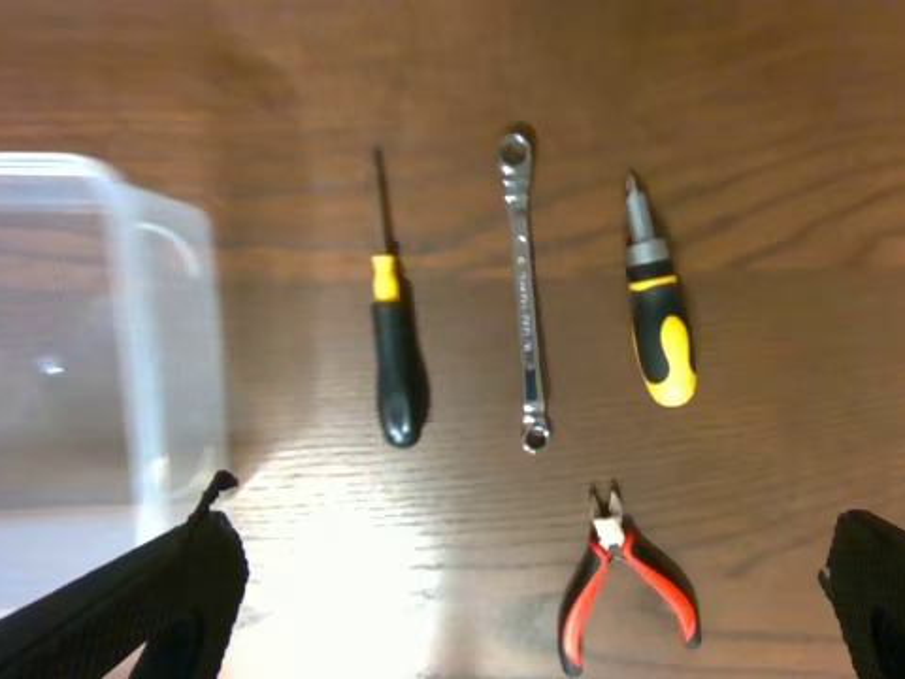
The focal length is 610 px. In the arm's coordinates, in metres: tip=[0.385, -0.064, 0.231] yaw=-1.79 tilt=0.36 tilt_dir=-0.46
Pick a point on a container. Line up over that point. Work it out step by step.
Container: at (80, 417)
Where the gripper would land: (492, 367)
Error right in the image ≈ -0.216 m
Error up in the image ≈ -0.027 m
Image right, in the arm's axes = (cos(yaw), sin(yaw)) = (cos(-1.79), sin(-1.79)) = (-0.217, -0.976)
Image up, in the arm's axes = (-sin(yaw), cos(yaw)) = (0.976, -0.217)
Move = error right · image right + error up · image up = -0.216 · (-0.217, -0.976) + (-0.027) · (0.976, -0.217) = (0.021, 0.217) m
Target = tip + move = (0.385, -0.064) + (0.021, 0.217) = (0.406, 0.153) m
Distance to move = √(0.021² + 0.217²) = 0.218 m
Lined up before moving (within 0.02 m)? 0.218 ≥ 0.02, so no
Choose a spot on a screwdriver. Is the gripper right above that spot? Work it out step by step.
Screwdriver: at (662, 342)
Where the gripper would land: (492, 367)
Error right in the image ≈ 0.084 m
Error up in the image ≈ 0.017 m
Image right, in the arm's axes = (cos(yaw), sin(yaw)) = (cos(-1.79), sin(-1.79)) = (-0.217, -0.976)
Image up, in the arm's axes = (-sin(yaw), cos(yaw)) = (0.976, -0.217)
Move = error right · image right + error up · image up = 0.084 · (-0.217, -0.976) + 0.017 · (0.976, -0.217) = (-0.002, -0.086) m
Target = tip + move = (0.385, -0.064) + (-0.002, -0.086) = (0.383, -0.150) m
Distance to move = √((-0.002)² + (-0.086)²) = 0.086 m
Lined up (within 0.02 m)? 0.086 ≥ 0.02, so no
